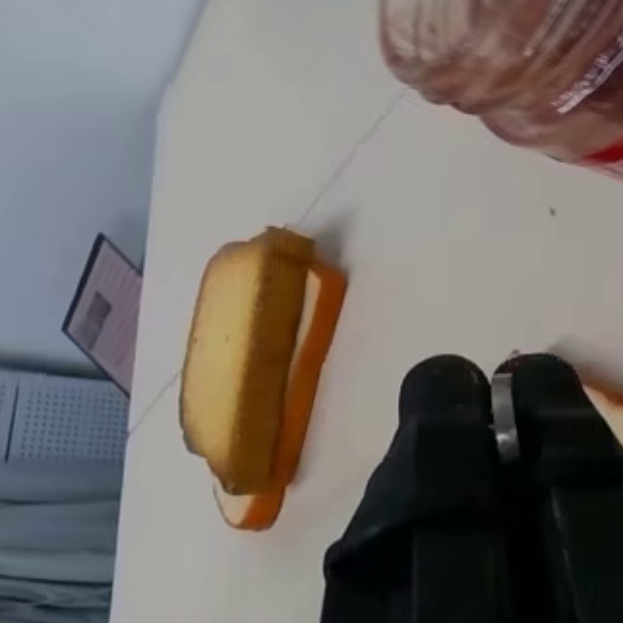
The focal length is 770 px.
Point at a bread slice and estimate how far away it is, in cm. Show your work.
Pixel: (252, 293)
Endpoints: (218, 477), (263, 232)
Apparent size = √((263 − 218)² + (477 − 232)²) = 249 px
Real size ≈ 10.9 cm
Depth = focal length × real size / apparent size = 770 × 10.9 / 249 = 33.7 cm
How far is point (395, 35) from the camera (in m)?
0.12
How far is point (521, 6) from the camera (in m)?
0.10
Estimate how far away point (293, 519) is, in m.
0.33
